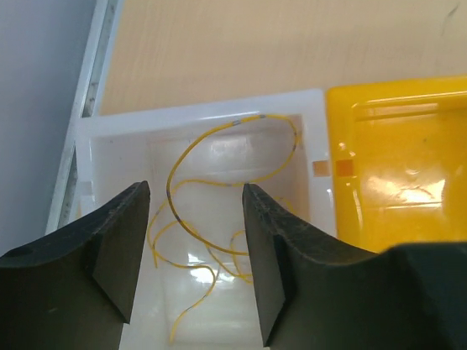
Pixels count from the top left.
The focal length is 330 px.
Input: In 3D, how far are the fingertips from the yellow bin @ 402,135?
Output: 0.139 meters
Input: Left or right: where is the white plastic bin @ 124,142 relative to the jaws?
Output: left
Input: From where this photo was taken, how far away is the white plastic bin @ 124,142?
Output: 0.170 meters
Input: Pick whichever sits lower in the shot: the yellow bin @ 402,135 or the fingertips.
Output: the fingertips
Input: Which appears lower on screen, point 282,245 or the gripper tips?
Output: point 282,245
